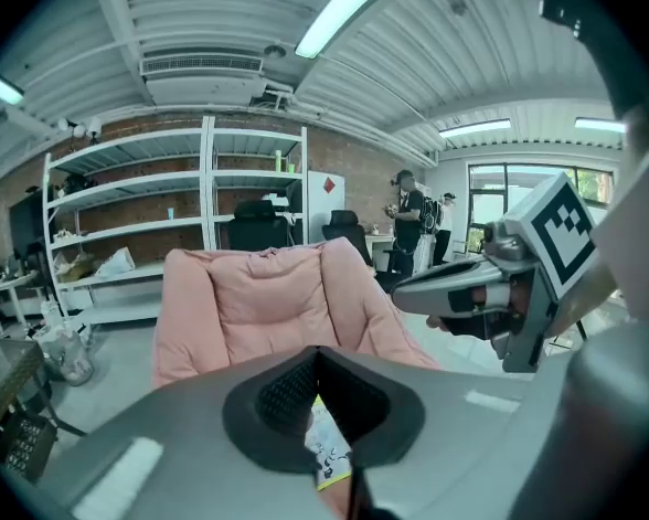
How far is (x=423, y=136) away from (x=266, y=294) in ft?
14.46

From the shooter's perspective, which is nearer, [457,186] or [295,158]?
[295,158]

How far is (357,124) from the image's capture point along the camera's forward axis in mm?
2218

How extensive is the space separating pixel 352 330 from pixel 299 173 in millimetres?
1696

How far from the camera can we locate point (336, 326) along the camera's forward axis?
1.727ft

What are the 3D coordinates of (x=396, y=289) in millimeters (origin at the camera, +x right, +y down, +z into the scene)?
(72, 29, 157)

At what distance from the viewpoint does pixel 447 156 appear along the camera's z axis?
131.23 inches

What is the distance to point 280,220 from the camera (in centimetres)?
133.6

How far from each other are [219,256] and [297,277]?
26.2 cm

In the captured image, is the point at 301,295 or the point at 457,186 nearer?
the point at 301,295

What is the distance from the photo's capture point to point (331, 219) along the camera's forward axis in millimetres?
1787

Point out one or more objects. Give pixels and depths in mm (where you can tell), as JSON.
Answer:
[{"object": "book", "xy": [326, 452]}, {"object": "seat", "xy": [259, 304], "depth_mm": 459}]

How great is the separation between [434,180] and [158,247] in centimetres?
582.1

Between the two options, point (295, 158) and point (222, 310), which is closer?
point (222, 310)

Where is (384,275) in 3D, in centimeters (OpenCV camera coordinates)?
(57.9, 14.7, 156.1)

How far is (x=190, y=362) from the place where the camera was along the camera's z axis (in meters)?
0.26

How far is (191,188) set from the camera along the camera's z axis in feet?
5.35

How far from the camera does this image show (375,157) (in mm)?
3062
